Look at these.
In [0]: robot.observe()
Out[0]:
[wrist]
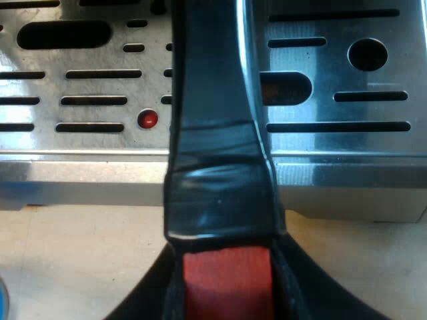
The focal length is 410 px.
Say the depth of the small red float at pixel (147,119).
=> 21.2 centimetres
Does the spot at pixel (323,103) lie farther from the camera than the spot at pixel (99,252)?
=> No
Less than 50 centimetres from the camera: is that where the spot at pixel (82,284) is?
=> Yes
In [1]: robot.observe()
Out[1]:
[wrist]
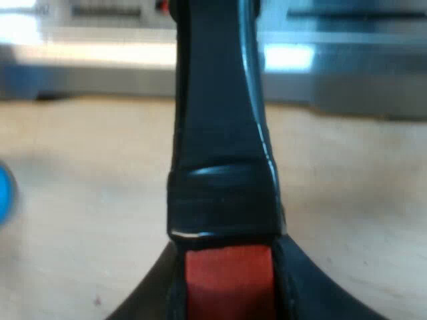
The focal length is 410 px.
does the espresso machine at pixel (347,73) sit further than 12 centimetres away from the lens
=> Yes
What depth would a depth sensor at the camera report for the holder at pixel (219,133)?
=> 9.3 centimetres
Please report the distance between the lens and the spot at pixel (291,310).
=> 7.5 centimetres
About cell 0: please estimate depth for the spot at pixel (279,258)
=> 8.7 centimetres
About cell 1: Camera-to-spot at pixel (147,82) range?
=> 21.8 centimetres
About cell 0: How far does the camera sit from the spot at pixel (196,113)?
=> 9.4 centimetres
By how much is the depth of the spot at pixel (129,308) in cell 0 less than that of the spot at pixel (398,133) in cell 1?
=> 16.4 centimetres
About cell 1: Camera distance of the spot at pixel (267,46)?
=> 19.8 centimetres
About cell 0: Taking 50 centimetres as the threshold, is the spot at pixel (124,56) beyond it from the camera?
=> No
